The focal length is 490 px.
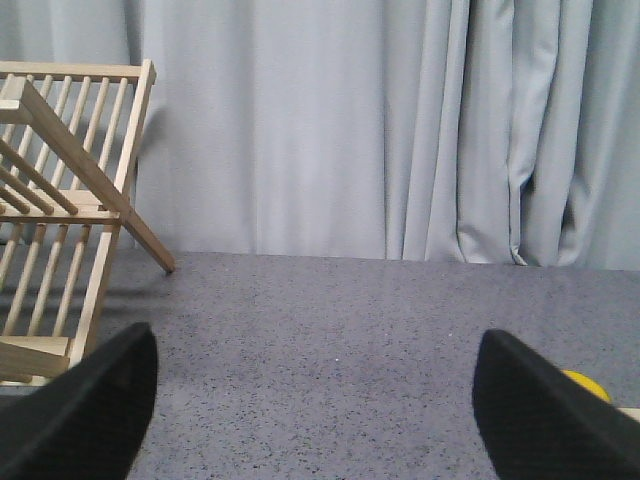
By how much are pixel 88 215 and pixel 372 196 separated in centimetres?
37.7

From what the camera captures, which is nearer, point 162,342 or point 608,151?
point 162,342

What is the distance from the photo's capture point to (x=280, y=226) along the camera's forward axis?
0.733 m

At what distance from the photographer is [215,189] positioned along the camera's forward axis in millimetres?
704

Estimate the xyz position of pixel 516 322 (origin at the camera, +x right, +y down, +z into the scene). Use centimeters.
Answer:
(22.9, 12.0, 58.1)

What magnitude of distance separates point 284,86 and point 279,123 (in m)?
0.050

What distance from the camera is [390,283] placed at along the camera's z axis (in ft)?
2.173

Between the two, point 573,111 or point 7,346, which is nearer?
point 7,346

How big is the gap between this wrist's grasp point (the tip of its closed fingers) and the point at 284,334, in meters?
0.437

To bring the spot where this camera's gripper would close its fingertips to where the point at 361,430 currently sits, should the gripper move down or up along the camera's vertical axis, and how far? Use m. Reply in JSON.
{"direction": "down", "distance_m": 0.143}

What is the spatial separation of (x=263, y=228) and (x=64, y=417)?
2.171ft

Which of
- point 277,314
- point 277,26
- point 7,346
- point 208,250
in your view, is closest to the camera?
point 7,346

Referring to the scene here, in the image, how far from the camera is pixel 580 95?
2.081 feet

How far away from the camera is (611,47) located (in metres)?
0.630

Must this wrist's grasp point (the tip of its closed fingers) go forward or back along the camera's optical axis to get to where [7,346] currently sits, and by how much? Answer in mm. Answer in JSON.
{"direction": "forward", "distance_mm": 218}

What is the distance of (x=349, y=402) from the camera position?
1.461 feet

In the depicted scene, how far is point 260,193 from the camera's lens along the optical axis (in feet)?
2.355

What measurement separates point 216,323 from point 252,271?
0.135 meters

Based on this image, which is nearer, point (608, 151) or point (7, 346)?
point (7, 346)

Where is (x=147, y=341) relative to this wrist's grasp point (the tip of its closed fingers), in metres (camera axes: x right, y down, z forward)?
(-0.037, -0.007, -0.009)

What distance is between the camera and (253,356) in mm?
504

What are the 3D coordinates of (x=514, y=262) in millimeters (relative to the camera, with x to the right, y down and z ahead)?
(286, 63, 732)

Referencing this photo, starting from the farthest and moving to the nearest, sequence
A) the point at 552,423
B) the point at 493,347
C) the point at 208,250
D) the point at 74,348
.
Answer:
the point at 208,250, the point at 74,348, the point at 493,347, the point at 552,423

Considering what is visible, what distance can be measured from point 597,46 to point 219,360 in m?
0.600

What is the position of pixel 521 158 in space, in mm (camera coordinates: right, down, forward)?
(266, -81, 657)

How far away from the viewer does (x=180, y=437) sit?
402mm

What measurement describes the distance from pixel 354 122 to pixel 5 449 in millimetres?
627
